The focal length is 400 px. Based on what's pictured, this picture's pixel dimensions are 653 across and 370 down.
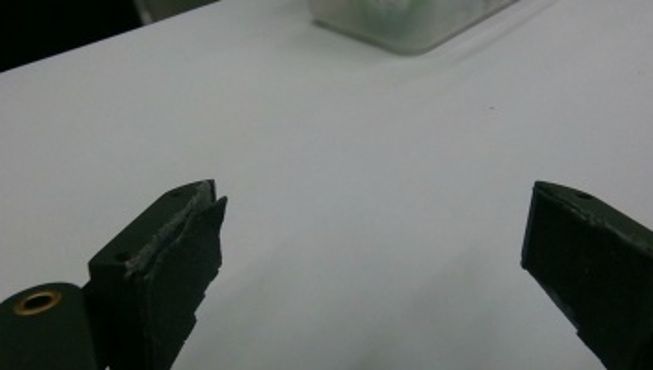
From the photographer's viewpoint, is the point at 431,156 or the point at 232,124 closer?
the point at 431,156

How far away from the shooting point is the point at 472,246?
0.169 meters

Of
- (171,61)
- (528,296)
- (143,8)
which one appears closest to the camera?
(528,296)

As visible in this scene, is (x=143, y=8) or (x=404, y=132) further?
(x=143, y=8)

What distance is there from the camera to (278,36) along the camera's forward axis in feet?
1.132

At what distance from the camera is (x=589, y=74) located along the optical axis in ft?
0.848

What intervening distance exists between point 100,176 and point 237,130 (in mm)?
80

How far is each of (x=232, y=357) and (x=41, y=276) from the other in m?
0.100

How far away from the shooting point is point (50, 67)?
339 millimetres

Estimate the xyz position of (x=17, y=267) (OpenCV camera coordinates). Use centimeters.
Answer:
(-14.0, 3.7, 18.5)

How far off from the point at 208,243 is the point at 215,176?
13.1cm

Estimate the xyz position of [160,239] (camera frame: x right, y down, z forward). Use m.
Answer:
(-0.030, 0.010, 0.073)

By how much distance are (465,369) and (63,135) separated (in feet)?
0.880

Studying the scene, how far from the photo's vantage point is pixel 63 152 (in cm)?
24.8

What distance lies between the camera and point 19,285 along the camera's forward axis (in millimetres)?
176

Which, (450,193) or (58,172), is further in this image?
(58,172)

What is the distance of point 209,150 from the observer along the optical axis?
9.28 inches

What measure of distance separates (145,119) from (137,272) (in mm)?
227

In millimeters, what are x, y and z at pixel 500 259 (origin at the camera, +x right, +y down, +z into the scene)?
(72, 31, 163)

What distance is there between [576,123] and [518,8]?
0.174 meters

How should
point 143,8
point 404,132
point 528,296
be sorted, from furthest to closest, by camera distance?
point 143,8, point 404,132, point 528,296

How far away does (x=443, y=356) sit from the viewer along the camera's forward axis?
0.453 ft

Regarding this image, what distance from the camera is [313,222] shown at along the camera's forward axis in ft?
0.617
